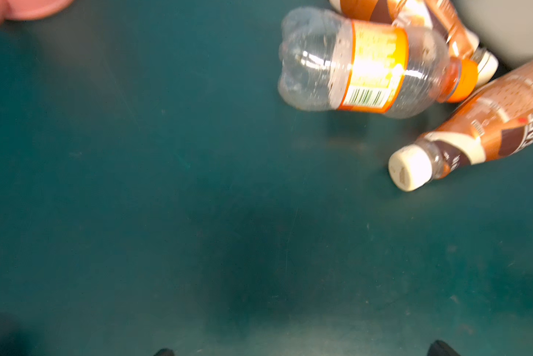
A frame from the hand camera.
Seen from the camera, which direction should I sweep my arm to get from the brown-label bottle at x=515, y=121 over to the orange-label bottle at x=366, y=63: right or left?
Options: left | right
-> left
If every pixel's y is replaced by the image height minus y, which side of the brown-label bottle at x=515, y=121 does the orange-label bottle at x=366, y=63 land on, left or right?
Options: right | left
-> left
